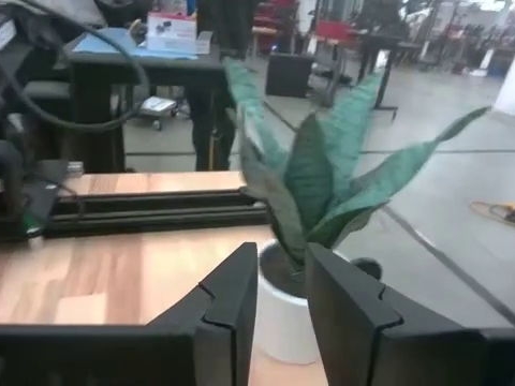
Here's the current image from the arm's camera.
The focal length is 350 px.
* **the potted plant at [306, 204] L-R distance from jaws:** 32 mm right.
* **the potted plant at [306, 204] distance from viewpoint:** 260 mm.
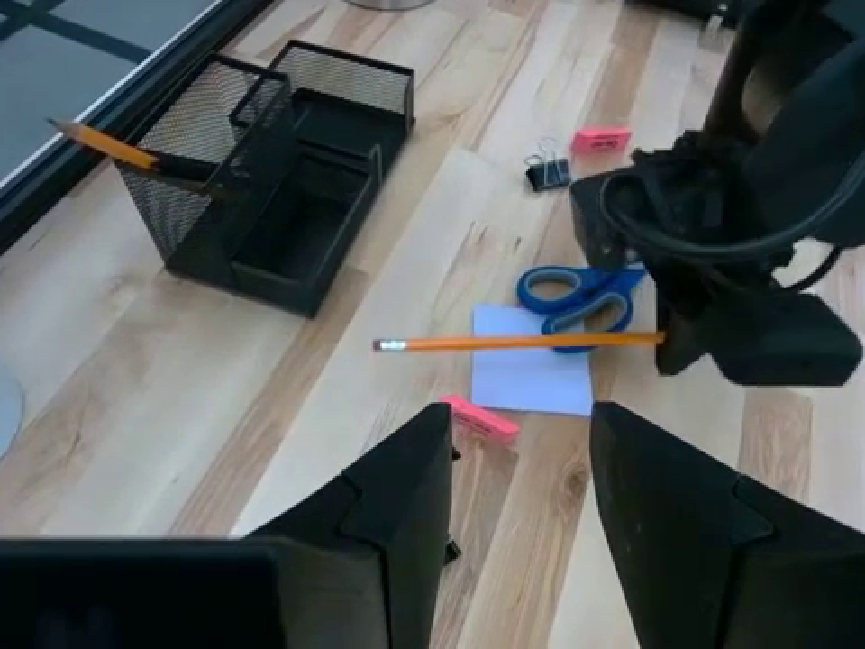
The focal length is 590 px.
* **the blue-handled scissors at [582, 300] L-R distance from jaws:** 66 mm right.
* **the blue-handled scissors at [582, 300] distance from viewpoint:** 408 mm.
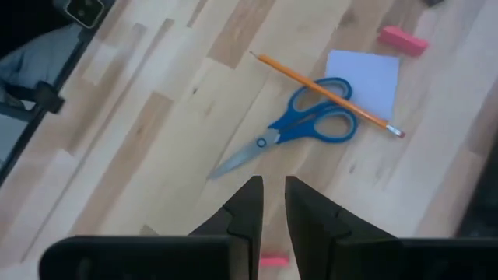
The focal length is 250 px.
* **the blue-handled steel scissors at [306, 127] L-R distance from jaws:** 52 mm right.
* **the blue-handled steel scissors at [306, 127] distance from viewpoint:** 285 mm.
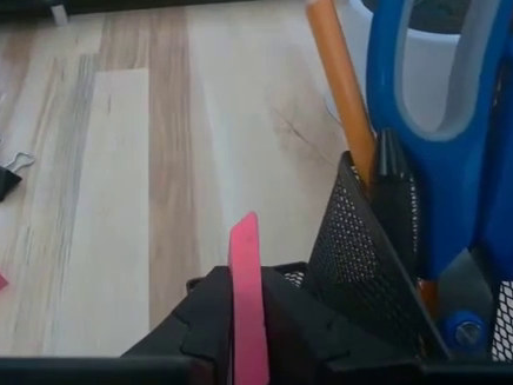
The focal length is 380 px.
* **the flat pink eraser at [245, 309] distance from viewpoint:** 91 mm.
